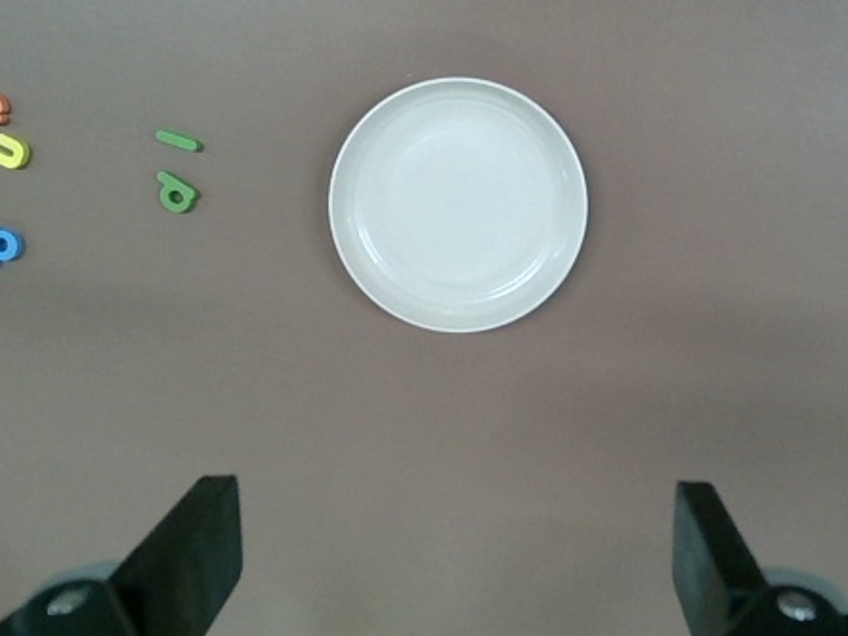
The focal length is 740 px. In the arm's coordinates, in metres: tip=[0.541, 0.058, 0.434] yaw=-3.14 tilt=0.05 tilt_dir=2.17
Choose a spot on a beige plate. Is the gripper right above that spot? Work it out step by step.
Beige plate: pixel (459, 205)
Where the gripper would land: (479, 220)
Gap right in the picture ≈ -0.016 m
Gap up in the picture ≈ 0.012 m
Picture right, in the arm's axes = (cos(yaw), sin(yaw)) = (cos(-3.14), sin(-3.14)) = (-1.000, -0.002)
Picture up, in the arm's axes = (-sin(yaw), cos(yaw)) = (0.002, -1.000)
Move = gap right * picture right + gap up * picture up = -0.016 * (-1.000, -0.002) + 0.012 * (0.002, -1.000) = (0.016, -0.012) m
Target = tip + move = (0.541, 0.058) + (0.016, -0.012) = (0.557, 0.046) m
Length of the move = sqrt(0.016^2 + (-0.012)^2) = 0.02000 m
Lined up (within 0.02 m)? 0.02000 >= 0.02, so no
